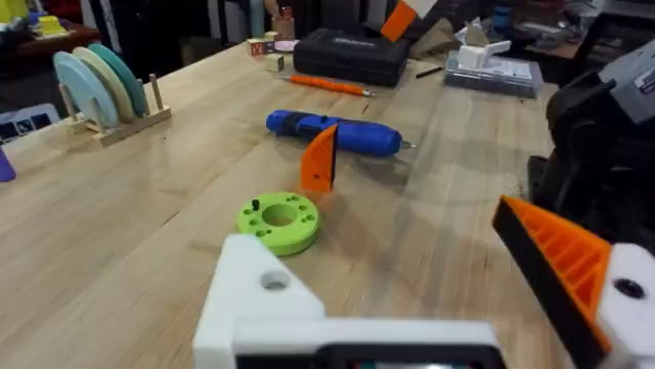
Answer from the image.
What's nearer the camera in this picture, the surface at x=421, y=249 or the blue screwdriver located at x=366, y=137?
surface at x=421, y=249

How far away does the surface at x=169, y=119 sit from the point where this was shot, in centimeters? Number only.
61.9

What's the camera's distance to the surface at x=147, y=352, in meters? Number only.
0.296

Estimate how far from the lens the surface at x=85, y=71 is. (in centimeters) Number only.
49.4

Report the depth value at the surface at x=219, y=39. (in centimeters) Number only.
252.4

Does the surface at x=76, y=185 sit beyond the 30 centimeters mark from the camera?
yes

